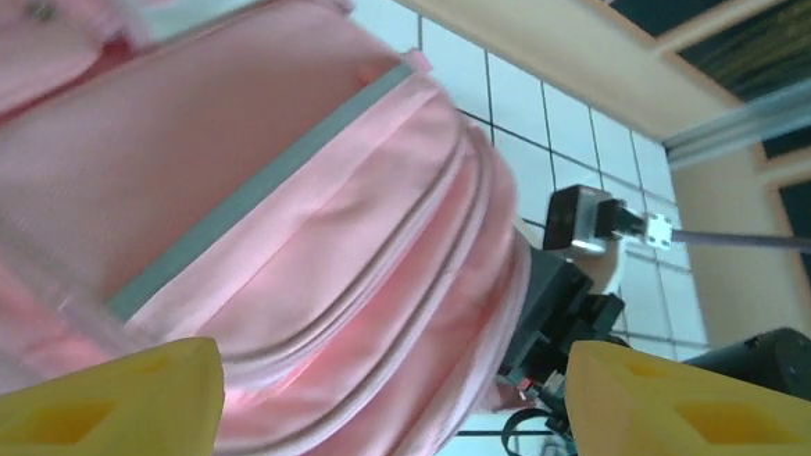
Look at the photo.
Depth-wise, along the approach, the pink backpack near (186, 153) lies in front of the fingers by 5.3 inches.
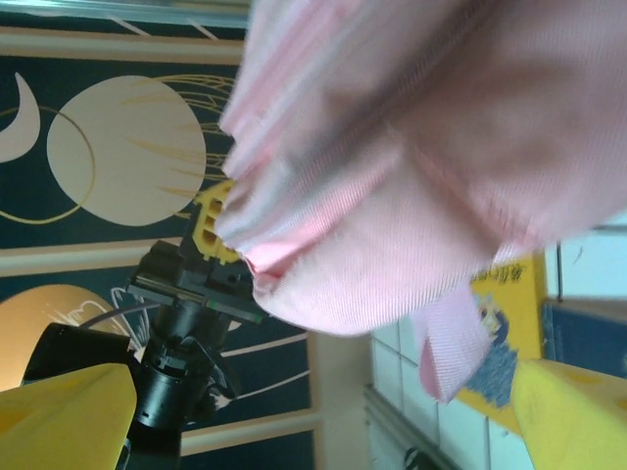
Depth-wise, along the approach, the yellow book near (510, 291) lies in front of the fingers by 9.1 inches.
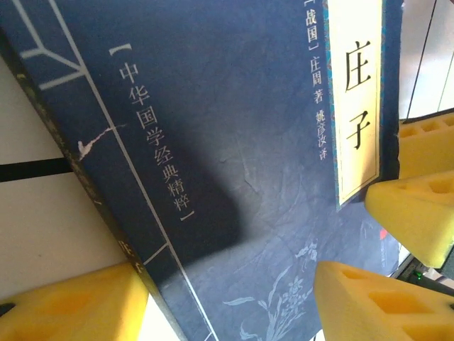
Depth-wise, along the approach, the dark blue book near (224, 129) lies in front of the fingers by 0.3 inches.
